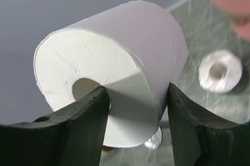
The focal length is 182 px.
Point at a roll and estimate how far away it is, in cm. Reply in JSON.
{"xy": [127, 48], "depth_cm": 10.8}
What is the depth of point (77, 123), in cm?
7.4
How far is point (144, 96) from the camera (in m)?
0.119
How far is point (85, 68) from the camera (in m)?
0.123
